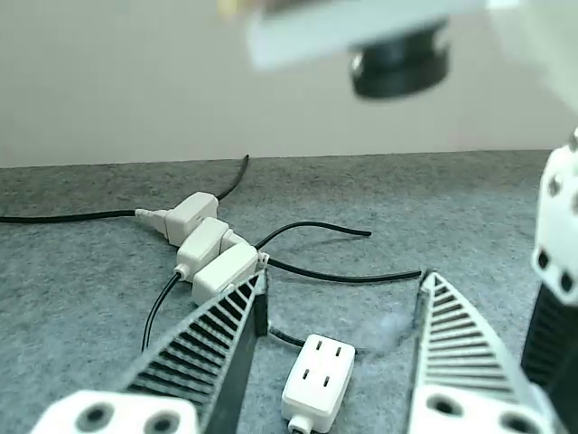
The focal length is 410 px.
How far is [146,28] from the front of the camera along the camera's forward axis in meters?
0.384

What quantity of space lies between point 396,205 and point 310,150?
0.135 meters

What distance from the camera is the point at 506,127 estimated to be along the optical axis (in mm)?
578

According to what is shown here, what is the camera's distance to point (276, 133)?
0.481 m

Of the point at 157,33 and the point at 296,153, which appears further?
the point at 296,153

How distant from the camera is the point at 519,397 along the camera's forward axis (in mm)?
74

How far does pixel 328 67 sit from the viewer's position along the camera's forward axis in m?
0.455

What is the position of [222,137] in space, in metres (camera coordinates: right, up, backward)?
(-0.076, 0.091, -0.464)

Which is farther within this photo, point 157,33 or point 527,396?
point 157,33

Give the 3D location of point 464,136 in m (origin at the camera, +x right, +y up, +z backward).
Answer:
(0.242, 0.112, -0.564)

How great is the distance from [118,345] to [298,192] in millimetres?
239

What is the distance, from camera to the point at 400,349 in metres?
0.270

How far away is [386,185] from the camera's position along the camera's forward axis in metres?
0.465

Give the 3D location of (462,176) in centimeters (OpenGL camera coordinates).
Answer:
(21.5, 5.0, -50.7)

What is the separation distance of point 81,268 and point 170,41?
231mm

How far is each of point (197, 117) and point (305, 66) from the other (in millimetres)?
131

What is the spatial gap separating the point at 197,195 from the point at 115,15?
0.184 metres

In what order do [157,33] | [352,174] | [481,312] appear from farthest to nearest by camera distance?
1. [352,174]
2. [157,33]
3. [481,312]

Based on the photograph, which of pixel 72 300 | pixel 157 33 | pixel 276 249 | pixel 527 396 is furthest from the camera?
pixel 157 33

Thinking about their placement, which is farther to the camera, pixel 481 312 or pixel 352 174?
pixel 352 174

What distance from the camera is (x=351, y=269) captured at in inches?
13.13

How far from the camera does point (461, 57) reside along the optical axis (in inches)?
19.54

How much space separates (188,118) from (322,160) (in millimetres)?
167
